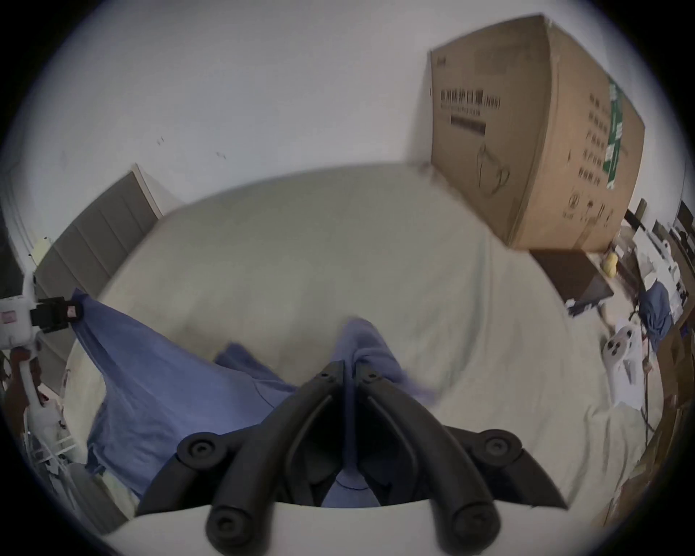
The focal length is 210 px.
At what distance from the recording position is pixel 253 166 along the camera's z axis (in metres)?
0.781

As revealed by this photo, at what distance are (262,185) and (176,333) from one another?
0.672 m

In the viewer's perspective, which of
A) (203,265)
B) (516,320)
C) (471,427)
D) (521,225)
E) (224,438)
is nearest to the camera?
(224,438)

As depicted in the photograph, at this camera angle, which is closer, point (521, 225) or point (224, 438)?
point (224, 438)

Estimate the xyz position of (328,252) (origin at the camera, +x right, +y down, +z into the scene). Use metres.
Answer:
(-0.035, -0.051, 0.394)

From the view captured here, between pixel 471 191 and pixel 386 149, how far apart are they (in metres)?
0.438

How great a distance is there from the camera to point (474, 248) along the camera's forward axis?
360mm

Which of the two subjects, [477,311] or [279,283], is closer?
[477,311]

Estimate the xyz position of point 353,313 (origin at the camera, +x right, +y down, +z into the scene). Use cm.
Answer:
(0.9, 5.1, 29.4)

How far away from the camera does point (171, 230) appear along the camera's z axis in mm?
646

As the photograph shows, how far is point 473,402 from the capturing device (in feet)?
0.610

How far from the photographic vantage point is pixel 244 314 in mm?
313

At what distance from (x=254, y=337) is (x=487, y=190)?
583mm

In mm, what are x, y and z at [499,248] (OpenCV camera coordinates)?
(320, -62, 354)

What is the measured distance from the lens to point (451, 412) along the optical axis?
0.184m

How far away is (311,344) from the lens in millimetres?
267

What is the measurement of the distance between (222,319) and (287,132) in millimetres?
765

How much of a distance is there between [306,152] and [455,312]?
2.697ft

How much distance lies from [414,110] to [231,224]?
0.795 m

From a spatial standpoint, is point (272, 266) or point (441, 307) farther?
point (272, 266)

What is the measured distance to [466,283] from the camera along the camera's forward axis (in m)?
0.304

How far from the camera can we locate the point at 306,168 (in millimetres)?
804

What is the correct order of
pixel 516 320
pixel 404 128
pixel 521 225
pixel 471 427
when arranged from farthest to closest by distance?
pixel 404 128, pixel 521 225, pixel 516 320, pixel 471 427
